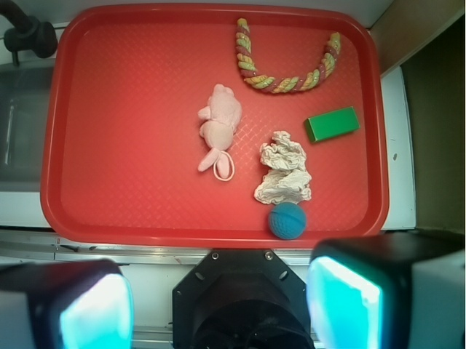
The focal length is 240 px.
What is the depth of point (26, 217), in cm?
27.9
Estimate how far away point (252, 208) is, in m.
0.285
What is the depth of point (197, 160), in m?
0.287
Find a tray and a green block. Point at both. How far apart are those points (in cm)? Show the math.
Tray: at (131, 109), depth ≈ 28.9 cm
Green block: at (331, 123), depth ≈ 28.4 cm
Gap across the image ≈ 24.2 cm
Depth gap = 28.9 - 28.4 = 0.5 cm
Total distance = √(gap across the image² + depth gap²) = √(24.2² + 0.5²) = 24.2 cm
